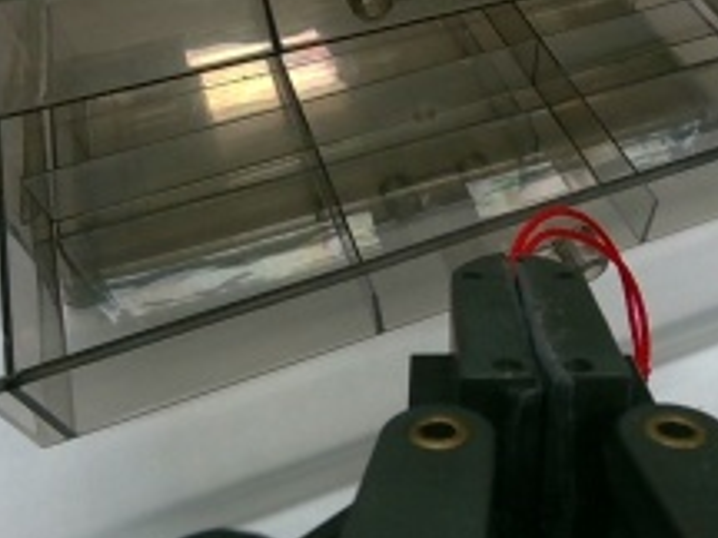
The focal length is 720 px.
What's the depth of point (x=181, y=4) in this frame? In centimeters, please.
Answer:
About 17 cm from the camera.
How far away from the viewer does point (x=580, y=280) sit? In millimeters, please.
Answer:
Roughly 105 mm.
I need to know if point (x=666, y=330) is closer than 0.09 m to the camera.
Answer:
no
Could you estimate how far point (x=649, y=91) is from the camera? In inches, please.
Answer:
Approximately 9 in.
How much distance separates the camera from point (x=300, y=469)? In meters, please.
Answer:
Depth: 0.19 m.
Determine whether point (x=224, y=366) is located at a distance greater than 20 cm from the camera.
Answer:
no
